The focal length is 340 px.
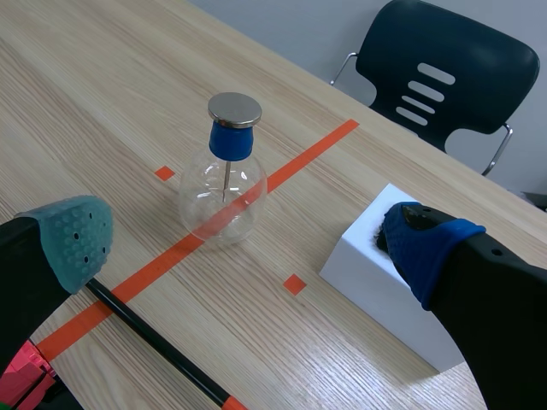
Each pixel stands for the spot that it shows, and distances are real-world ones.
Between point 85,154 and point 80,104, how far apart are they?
4.18 inches

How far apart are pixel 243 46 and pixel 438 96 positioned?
62.3 centimetres

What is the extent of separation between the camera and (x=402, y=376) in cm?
32.1

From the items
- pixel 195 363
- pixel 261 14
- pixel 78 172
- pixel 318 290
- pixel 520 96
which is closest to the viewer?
pixel 195 363

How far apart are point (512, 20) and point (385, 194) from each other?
1.227m

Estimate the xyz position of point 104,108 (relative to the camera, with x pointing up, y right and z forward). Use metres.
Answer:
(0.139, -0.255, 0.485)

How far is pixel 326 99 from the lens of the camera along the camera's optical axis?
61.5 cm

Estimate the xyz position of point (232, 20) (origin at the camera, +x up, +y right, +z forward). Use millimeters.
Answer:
(631, -162, 1149)

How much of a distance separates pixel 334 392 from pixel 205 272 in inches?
6.69

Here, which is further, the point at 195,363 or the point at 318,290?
the point at 318,290

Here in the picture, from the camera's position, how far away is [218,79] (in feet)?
1.936

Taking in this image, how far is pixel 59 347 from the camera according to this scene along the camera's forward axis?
0.282 m

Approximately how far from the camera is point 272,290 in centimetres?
35.3

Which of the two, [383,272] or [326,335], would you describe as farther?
[326,335]

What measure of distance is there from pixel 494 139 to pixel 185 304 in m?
1.259

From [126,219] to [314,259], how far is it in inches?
8.55

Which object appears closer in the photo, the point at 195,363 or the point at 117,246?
the point at 195,363

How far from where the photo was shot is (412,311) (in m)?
0.307

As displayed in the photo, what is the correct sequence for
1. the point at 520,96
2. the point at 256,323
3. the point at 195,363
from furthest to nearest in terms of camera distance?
the point at 520,96 > the point at 256,323 > the point at 195,363

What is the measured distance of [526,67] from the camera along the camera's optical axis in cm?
80.9

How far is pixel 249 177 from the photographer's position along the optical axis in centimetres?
33.3

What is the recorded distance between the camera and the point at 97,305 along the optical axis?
0.310m

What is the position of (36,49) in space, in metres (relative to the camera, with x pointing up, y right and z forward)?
(0.251, -0.397, 0.540)
